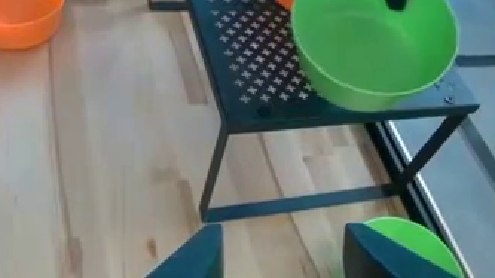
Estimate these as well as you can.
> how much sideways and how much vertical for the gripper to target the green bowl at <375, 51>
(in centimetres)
8.9 right, then 0.7 up
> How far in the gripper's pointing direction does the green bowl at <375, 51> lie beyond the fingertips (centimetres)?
29.6
